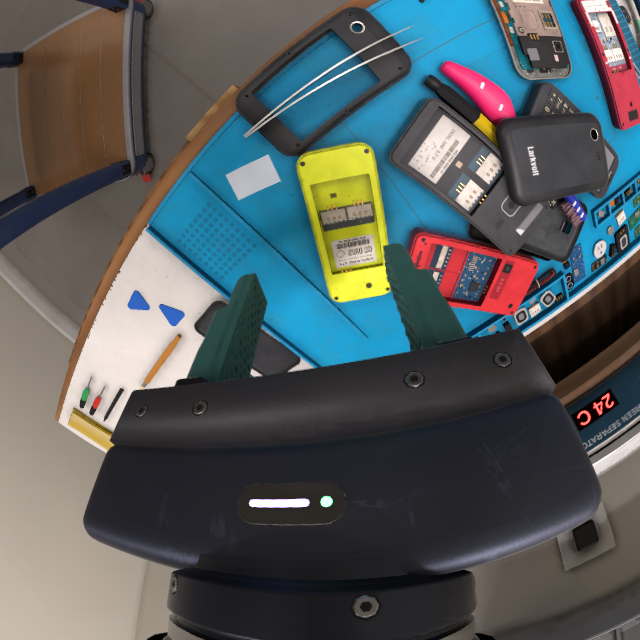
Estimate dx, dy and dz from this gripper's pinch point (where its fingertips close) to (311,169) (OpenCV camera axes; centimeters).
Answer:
(-0.6, -6.7, 1.0)

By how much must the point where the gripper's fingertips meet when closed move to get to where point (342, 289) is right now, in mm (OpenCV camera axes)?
(15, 1, 63)

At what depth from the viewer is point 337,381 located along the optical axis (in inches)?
2.51

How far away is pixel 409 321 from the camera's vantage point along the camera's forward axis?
9.8 centimetres

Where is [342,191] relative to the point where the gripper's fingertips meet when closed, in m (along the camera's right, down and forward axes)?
(0.013, -0.058, 0.023)

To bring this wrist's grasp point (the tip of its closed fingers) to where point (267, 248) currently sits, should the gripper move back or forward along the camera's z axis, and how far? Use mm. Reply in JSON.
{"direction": "forward", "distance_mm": 57}

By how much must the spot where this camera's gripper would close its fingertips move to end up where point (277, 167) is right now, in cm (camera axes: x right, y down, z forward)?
(-2.8, -7.5, 2.1)

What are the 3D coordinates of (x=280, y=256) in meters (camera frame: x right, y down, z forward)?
(-0.029, -0.046, 0.209)

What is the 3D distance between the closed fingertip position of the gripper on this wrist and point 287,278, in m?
0.078

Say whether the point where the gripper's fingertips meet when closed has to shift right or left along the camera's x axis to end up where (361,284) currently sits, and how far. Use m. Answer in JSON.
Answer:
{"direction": "right", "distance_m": 0.029}

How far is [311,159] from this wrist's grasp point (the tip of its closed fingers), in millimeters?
72

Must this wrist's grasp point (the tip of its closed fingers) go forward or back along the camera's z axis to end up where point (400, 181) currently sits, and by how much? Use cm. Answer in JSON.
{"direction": "forward", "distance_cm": 2.5}

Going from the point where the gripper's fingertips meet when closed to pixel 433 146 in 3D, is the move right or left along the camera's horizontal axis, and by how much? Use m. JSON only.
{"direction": "right", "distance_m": 0.069}

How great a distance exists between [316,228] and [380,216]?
0.138 ft

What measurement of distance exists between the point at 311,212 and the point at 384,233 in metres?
0.050

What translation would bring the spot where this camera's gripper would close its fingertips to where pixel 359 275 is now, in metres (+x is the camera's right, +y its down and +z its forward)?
(0.027, -0.008, 0.056)

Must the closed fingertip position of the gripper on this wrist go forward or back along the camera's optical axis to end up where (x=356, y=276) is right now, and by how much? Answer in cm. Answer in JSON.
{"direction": "forward", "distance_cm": 5.7}

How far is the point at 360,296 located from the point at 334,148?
0.107 meters

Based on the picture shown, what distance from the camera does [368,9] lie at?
4.06 inches

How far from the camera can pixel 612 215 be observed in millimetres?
164
